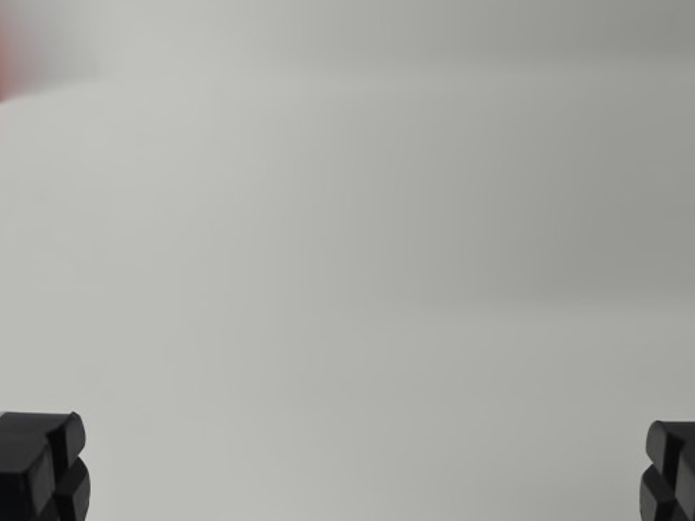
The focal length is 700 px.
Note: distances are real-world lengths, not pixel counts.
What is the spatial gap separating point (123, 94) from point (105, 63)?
1.7 cm

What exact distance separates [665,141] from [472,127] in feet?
0.335

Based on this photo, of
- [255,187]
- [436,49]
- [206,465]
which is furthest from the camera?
[206,465]

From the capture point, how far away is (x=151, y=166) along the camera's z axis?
385mm

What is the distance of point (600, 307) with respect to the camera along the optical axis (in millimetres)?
400

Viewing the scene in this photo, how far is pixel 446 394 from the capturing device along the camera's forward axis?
42.3cm

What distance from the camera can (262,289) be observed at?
0.406 metres

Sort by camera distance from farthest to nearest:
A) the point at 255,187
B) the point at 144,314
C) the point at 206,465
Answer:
the point at 206,465, the point at 144,314, the point at 255,187

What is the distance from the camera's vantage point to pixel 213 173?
0.384m

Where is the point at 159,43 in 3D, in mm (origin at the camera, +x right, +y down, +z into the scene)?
(-95, -110, 364)

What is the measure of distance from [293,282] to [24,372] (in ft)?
0.559

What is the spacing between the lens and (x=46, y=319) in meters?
0.417

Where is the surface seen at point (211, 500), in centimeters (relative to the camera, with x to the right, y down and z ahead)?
(-8.6, 15.2, 45.4)

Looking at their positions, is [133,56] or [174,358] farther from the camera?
[174,358]

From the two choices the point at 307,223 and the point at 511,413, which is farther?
the point at 511,413

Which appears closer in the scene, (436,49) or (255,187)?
(436,49)

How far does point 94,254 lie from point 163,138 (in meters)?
0.079

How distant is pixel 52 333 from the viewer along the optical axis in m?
0.420

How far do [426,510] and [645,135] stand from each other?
26.3cm

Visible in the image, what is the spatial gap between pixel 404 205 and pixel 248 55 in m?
0.113

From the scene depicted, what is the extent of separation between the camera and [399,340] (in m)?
0.413

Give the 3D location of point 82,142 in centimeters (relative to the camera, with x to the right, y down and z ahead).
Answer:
(-14.0, -6.3, 38.2)

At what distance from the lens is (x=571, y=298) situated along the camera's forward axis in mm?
399
